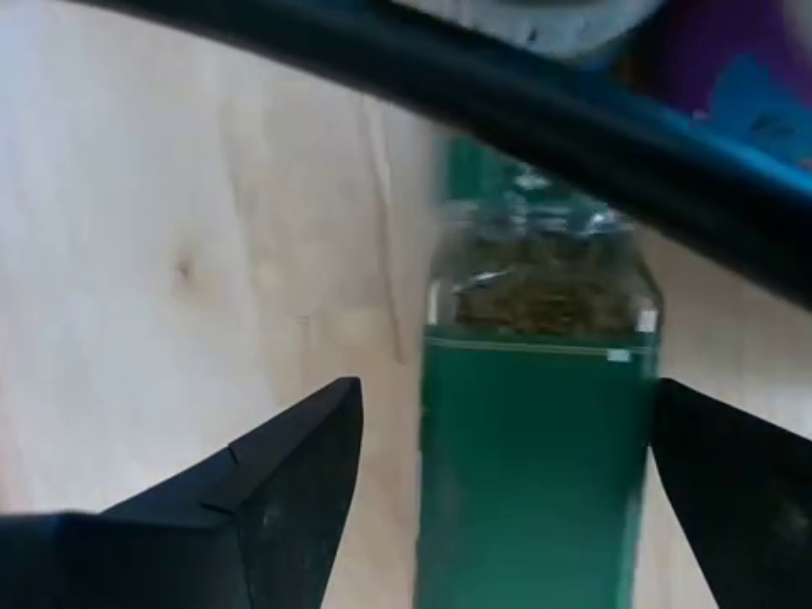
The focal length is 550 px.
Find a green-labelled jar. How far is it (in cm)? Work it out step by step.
Position in the image: (538, 425)
Endpoints: (423, 370), (651, 389)
Apparent size = sqrt((651 - 423)^2 + (389 - 370)^2) = 229 px
Physical size ≈ 4.1 cm
Depth = focal length * physical size / apparent size = 550 * 4.1 / 229 = 9.8 cm
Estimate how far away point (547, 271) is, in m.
0.100
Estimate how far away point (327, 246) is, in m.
0.180
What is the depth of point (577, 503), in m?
0.100
